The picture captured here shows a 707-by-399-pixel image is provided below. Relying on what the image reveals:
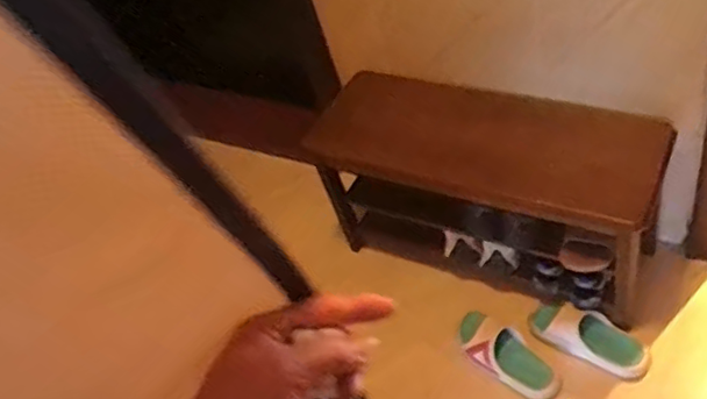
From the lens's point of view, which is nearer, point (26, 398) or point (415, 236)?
point (26, 398)

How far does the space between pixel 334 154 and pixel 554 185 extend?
55.7cm

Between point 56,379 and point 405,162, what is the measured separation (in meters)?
1.34

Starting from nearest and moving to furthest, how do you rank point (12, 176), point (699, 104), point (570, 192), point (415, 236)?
point (12, 176) < point (699, 104) < point (570, 192) < point (415, 236)

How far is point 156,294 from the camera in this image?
36.8cm

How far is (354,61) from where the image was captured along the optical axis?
1.84m

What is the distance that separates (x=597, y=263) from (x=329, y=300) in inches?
45.71

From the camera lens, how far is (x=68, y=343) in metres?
0.35

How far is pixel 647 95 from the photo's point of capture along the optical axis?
55.22 inches

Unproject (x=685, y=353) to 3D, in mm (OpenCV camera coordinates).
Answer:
(772, 359, 1529)

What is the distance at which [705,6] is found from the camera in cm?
119.0

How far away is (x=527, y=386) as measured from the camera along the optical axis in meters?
1.60

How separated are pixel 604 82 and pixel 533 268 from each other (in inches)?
18.71

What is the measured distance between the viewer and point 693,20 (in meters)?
1.23

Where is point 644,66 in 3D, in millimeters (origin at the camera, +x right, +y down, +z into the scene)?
(609, -276, 1357)

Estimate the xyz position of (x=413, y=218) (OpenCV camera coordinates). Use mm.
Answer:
(165, 49, 1845)

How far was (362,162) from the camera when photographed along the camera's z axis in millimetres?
1692

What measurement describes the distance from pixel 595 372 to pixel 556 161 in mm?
503

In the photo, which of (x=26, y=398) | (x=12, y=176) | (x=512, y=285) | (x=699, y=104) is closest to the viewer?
(x=12, y=176)

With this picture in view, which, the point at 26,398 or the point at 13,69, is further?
the point at 26,398

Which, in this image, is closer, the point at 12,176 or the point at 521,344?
the point at 12,176

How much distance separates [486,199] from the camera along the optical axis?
1564 millimetres

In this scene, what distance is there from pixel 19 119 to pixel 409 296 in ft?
5.36
